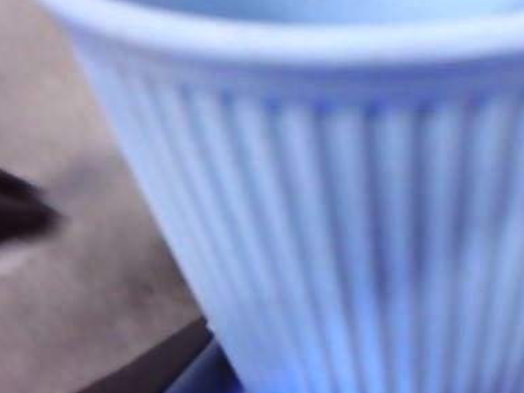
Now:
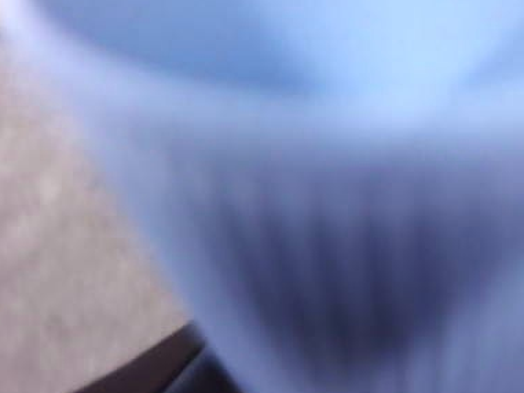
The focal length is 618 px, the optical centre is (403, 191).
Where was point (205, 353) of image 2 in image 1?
on the gripper
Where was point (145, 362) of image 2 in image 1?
on the gripper
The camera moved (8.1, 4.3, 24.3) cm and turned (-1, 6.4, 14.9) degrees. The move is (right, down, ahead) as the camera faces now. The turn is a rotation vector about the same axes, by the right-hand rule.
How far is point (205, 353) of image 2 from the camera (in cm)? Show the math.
In image 1: it moves with the camera, so can't triangulate
Depth ~ 10.2 cm
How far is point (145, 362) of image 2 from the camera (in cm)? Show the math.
In image 1: it moves with the camera, so can't triangulate
Depth ~ 9.8 cm
